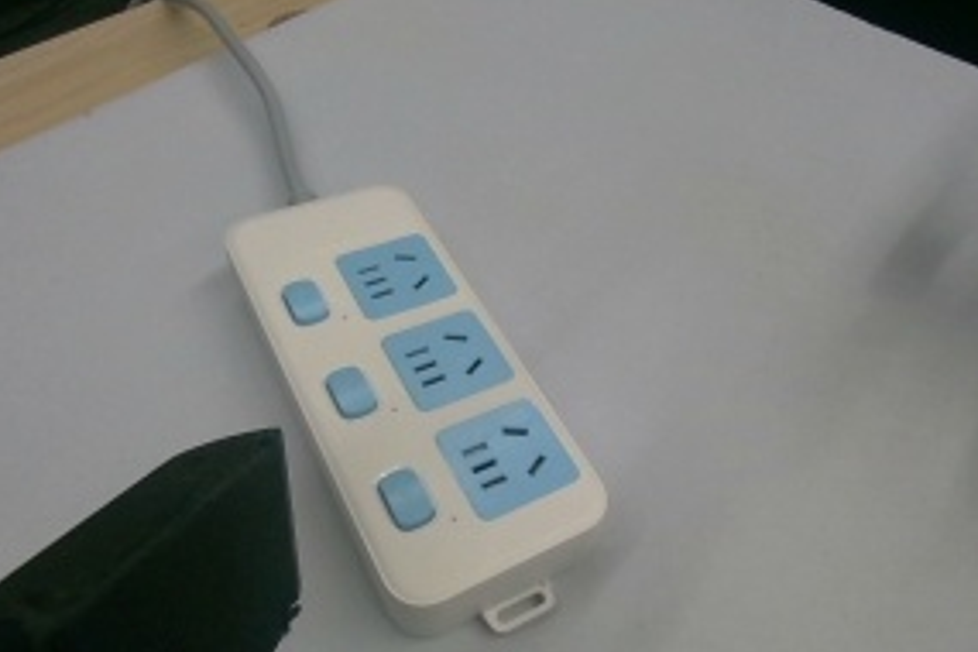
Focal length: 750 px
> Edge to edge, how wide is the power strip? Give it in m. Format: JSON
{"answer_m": 0.070}
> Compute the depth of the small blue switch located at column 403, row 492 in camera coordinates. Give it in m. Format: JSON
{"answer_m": 0.213}
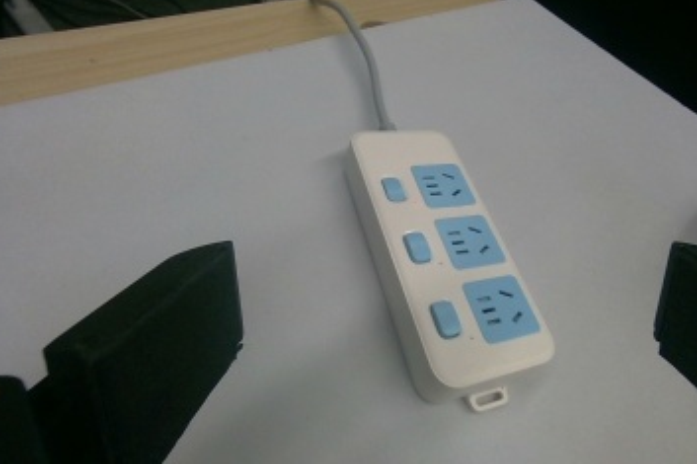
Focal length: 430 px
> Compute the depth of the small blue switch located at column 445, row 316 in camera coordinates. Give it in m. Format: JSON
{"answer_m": 0.207}
